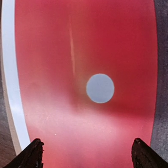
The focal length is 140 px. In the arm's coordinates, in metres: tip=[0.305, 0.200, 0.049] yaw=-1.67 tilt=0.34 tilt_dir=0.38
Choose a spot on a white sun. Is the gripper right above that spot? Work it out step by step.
White sun: pixel (99, 87)
Where the gripper would land: (93, 124)
Error right in the image ~ 0.005 m
Error up in the image ~ 0.037 m
Image right, in the arm's axes = (cos(yaw), sin(yaw)) = (cos(-1.67), sin(-1.67)) = (-0.099, -0.995)
Image up, in the arm's axes = (-sin(yaw), cos(yaw)) = (0.995, -0.099)
Move = error right * image right + error up * image up = 0.005 * (-0.099, -0.995) + 0.037 * (0.995, -0.099) = (0.036, -0.009) m
New position = tip + move = (0.305, 0.200) + (0.036, -0.009) = (0.341, 0.191) m
Length of the move = sqrt(0.036**2 + (-0.009)**2) = 0.037 m
Lined up (within 0.02 m)? 0.037 >= 0.02, so no
